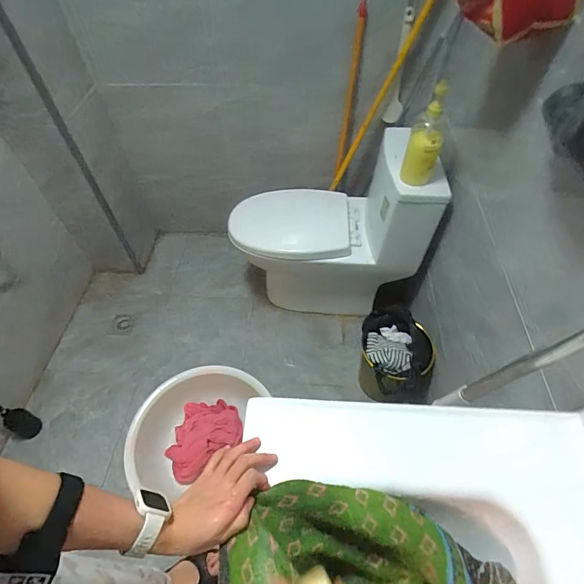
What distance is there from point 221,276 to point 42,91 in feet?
2.884

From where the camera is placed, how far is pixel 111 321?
1583mm

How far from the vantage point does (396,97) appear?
1.262m

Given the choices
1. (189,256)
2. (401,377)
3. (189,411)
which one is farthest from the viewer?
(189,256)

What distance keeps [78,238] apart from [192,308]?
1.828 feet

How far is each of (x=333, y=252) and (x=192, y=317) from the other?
2.291 ft

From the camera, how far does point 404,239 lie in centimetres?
119.5

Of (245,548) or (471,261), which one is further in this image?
(471,261)

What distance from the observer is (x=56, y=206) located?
143.1 cm

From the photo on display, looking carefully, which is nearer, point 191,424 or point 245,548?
point 245,548

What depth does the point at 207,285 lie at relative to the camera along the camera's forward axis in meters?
1.645

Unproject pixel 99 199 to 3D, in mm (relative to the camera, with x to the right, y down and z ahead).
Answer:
(-760, -366, 1464)

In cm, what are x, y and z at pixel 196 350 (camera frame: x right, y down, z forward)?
(-37.9, 23.0, 146.5)

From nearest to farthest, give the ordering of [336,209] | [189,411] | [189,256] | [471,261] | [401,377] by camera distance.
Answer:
[471,261], [401,377], [189,411], [336,209], [189,256]

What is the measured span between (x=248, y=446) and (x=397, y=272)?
3.210 feet

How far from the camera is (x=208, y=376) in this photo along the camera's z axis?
4.226 feet

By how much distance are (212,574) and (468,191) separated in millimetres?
1299

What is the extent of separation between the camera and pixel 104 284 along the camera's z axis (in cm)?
165.9

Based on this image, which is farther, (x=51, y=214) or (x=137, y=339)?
(x=137, y=339)

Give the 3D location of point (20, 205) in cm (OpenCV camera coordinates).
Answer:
(-94.5, -30.0, 129.0)

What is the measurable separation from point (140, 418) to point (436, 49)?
1.523 meters

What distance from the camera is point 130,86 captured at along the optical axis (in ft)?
4.521

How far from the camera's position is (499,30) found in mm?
597
